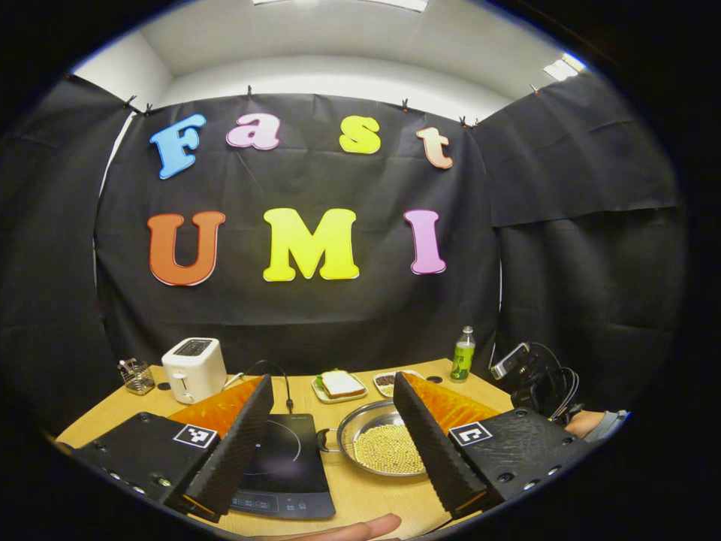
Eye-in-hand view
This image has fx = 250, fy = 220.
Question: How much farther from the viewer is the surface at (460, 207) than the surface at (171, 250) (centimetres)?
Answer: 36.3

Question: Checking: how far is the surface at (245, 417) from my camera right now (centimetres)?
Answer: 8.4

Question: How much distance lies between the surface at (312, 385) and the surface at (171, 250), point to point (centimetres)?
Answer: 70.7

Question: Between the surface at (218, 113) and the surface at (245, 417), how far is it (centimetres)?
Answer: 120.2

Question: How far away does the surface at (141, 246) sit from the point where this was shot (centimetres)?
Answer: 59.2

